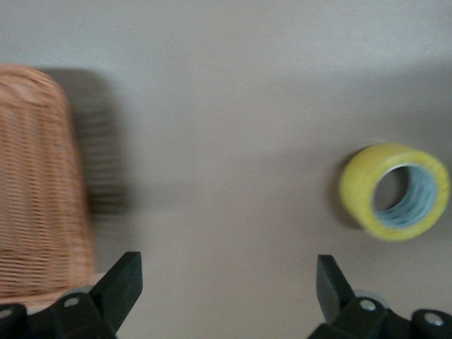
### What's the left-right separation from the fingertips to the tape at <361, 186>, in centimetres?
13 centimetres right.

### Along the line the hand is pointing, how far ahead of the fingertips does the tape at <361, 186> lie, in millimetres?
166 millimetres from the fingertips.

